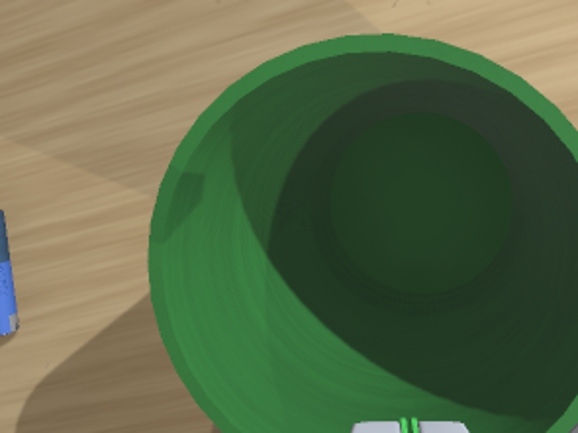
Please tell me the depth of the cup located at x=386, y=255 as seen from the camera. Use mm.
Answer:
About 224 mm
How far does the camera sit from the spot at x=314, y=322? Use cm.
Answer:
About 18.9 cm
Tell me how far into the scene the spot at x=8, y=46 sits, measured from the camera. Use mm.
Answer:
About 251 mm
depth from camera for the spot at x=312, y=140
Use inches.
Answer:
About 7.4 in
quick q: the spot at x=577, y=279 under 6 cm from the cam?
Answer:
No
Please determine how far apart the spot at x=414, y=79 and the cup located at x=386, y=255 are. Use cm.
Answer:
About 8.6 cm
